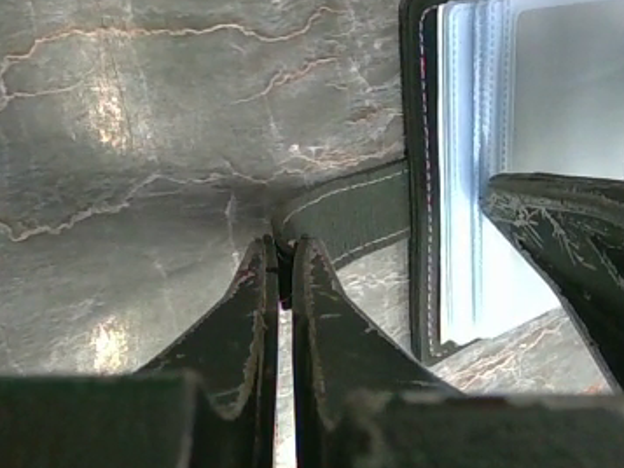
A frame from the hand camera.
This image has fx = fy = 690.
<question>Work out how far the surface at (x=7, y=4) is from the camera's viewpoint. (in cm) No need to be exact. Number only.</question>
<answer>12</answer>
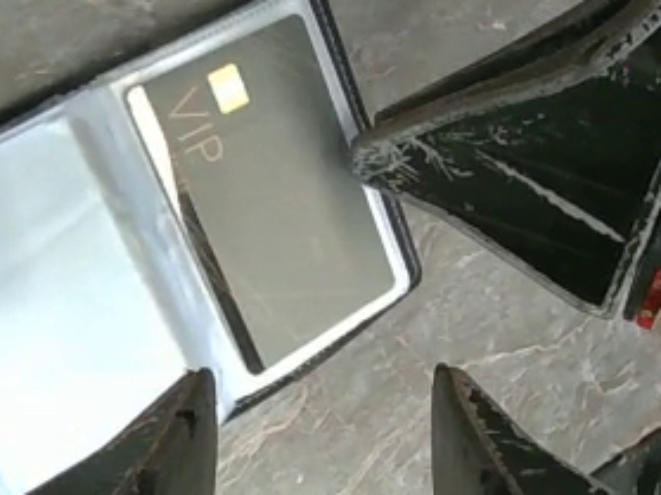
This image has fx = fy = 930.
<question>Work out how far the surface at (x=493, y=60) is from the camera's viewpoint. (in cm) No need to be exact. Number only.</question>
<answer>24</answer>
